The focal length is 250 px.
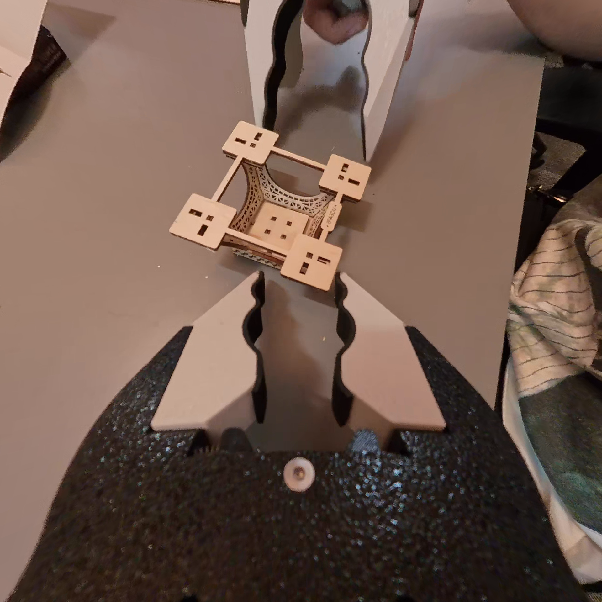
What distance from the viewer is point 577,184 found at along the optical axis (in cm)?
34.4

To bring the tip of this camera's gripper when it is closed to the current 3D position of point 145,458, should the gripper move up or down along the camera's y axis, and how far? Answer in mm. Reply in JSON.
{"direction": "down", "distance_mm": 49}

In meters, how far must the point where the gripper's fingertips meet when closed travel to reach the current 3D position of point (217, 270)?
0.057

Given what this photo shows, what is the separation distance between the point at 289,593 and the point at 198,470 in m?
0.025

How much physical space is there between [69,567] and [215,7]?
37.5 centimetres

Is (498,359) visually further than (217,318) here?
Yes

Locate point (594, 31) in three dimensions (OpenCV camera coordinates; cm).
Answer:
(24.0, -22.1, 20.7)

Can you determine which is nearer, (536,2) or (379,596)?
(379,596)

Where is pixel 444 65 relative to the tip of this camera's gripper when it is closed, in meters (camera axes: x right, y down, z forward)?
(0.130, -0.200, 0.077)

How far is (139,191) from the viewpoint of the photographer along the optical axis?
179mm

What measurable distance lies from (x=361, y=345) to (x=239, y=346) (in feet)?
0.135

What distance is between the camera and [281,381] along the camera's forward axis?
149mm

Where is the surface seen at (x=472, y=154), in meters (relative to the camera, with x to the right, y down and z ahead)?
(0.138, -0.118, 0.203)

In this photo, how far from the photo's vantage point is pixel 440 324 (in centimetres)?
16.3

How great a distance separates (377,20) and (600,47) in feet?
0.804

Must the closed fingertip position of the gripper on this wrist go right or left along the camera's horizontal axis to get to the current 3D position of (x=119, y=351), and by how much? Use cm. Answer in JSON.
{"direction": "left", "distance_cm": 10.7}

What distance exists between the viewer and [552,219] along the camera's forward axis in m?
0.245

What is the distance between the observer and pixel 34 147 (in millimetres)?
183

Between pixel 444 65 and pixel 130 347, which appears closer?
pixel 130 347

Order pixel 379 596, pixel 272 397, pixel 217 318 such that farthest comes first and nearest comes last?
pixel 272 397 > pixel 217 318 > pixel 379 596

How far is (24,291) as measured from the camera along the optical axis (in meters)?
0.155

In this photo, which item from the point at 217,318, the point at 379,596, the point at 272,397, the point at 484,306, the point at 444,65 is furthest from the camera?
the point at 444,65

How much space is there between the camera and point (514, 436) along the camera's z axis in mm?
199

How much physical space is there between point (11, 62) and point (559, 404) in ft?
1.490

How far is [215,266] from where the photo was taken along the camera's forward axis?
0.546 ft

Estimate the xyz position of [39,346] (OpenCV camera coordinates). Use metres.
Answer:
(-0.152, 0.027, 0.147)

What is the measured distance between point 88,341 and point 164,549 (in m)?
0.151
